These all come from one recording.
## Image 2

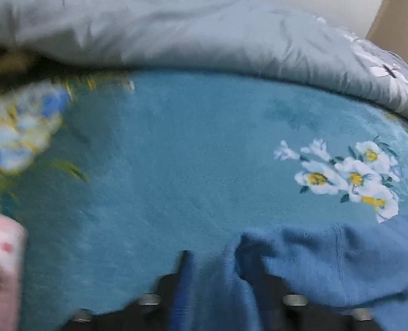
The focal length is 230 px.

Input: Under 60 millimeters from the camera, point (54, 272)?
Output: no
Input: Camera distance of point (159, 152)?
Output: It's roughly 220 millimeters from the lens.
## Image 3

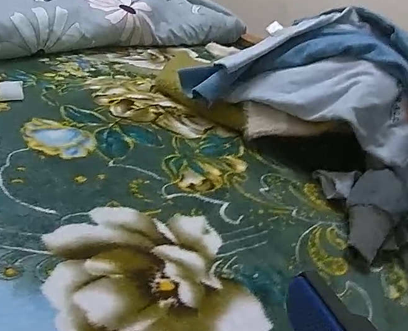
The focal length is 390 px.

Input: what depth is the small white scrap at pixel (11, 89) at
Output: Approximately 409 millimeters.
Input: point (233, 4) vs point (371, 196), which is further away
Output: Point (233, 4) is deeper.
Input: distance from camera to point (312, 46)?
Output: Close to 442 millimeters.
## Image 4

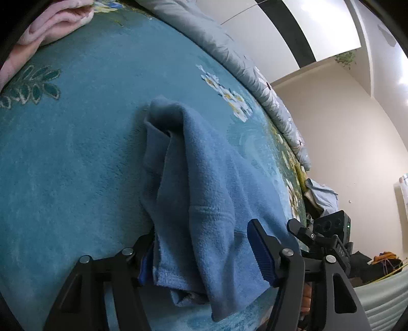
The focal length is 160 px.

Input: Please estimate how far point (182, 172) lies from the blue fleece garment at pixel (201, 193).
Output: Estimated: 22 millimeters.
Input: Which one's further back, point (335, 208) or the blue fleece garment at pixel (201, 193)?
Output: That would be point (335, 208).
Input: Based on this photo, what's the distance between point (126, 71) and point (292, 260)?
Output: Roughly 230 millimeters in a straight line.
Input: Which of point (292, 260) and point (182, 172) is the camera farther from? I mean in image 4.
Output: That would be point (182, 172).
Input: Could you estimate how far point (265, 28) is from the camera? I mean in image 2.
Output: It's about 371 millimeters away.
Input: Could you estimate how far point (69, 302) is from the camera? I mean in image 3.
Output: That's 216 millimeters.
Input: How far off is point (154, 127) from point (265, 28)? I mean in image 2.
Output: My estimate is 310 millimeters.
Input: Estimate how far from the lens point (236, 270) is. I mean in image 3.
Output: Around 288 millimeters.
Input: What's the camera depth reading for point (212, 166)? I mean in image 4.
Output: Roughly 95 millimeters from the viewpoint.
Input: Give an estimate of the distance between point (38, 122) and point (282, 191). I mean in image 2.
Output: Looks like 310 millimeters.
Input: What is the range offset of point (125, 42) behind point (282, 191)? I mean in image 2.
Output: Close to 80 millimeters.
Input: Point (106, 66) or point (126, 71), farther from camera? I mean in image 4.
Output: It's point (126, 71).
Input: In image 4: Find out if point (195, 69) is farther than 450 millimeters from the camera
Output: no
